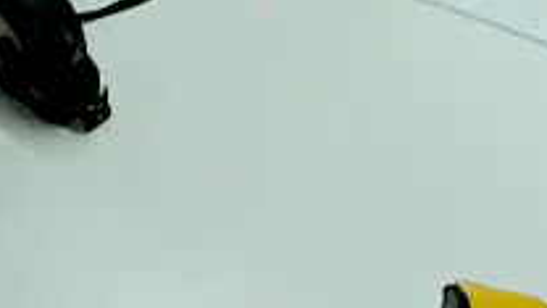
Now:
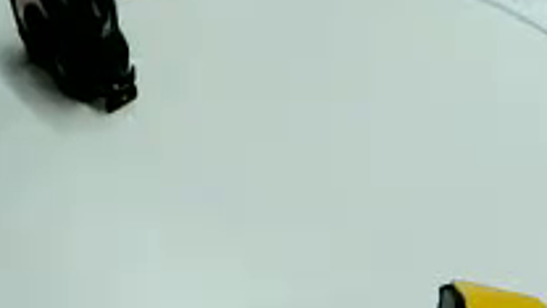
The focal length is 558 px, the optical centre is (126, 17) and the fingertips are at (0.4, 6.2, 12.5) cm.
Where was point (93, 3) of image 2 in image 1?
[65, 31]
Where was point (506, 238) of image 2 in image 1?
[473, 228]
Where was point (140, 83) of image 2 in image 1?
[112, 103]
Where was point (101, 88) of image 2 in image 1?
[77, 110]
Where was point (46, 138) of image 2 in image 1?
[24, 164]
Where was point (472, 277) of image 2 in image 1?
[470, 277]
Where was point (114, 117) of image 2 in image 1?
[91, 137]
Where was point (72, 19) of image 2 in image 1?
[44, 48]
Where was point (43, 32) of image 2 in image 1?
[16, 64]
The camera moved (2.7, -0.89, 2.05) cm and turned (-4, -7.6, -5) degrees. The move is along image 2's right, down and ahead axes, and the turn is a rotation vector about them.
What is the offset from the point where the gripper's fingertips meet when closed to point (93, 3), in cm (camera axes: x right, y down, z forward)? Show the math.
Match in image 1: (65, 31)
Lens distortion: small
Without the rotation = (65, 31) rotated by (4, 7.6, 5) degrees = (140, -10)
Shift in x = 140 − 93 = 47 px
Pixels from centre = 140 − 126 = 14 px
Depth = (focal length × move right − pixels from centre × move ahead) / shift = (558 × 2.7 − 14 × 2.05) / 47 = (1506.6 − 28.7) / 47 = 1477.9 / 47 = 31.4 cm
Right of the camera = (x − centre x) × depth / focal length = (93 − 126) × 31.4 / 558 = -1.9 cm
Down from the camera = (y − centre y) × depth / focal length = (3 − 17) × 31.4 / 558 = -0.8 cm
Offset = (right, down, depth) − fingertips = (-1.9, -0.8, 31.4) − (0.4, 6.2, 12.5) = (-2.3, -7.0, 18.9) cm
Is that point where the fingertips would close? no
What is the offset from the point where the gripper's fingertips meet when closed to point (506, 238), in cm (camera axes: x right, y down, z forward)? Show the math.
Match in image 1: (473, 228)
Lens distortion: too large to triangulate
Depth ≈ 22.2 cm
Right of the camera ≈ 19.6 cm
Down from the camera ≈ 11.4 cm
Offset = (right, down, depth) − fingertips = (19.6, 11.4, 22.2) − (0.4, 6.2, 12.5) = (19.2, 5.2, 9.7) cm
Is that point where the fingertips would close? no
